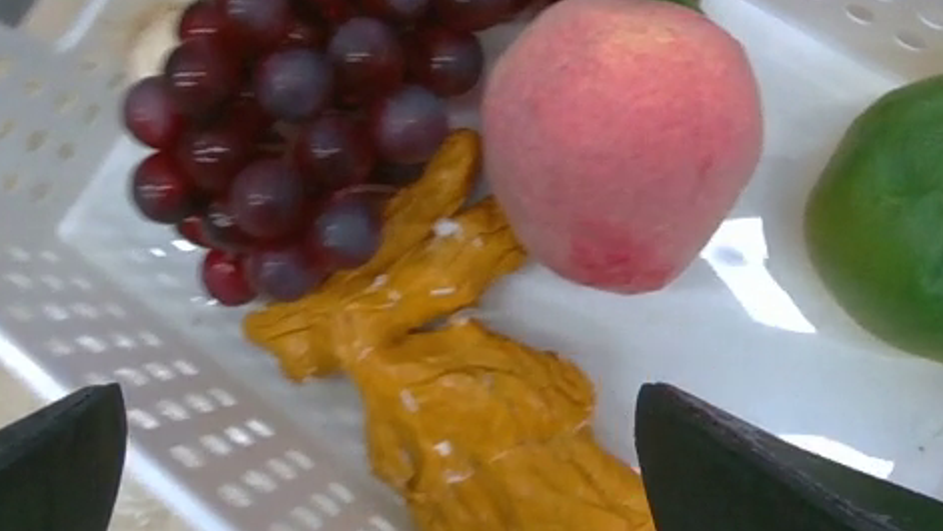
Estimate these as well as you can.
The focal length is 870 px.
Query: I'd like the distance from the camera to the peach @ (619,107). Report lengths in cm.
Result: It's roughly 20.0 cm from the lens.
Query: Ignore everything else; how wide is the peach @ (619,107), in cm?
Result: Probably around 6.6 cm.
